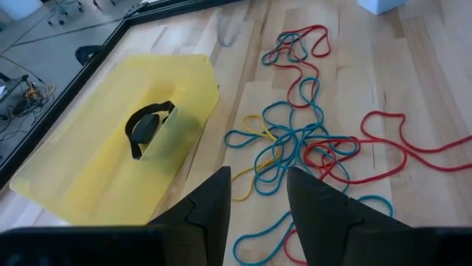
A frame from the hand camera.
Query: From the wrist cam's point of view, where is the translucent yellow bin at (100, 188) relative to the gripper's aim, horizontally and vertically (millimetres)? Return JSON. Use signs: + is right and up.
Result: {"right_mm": -206, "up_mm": -130}
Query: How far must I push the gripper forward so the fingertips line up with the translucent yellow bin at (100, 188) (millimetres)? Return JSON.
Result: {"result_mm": 194}
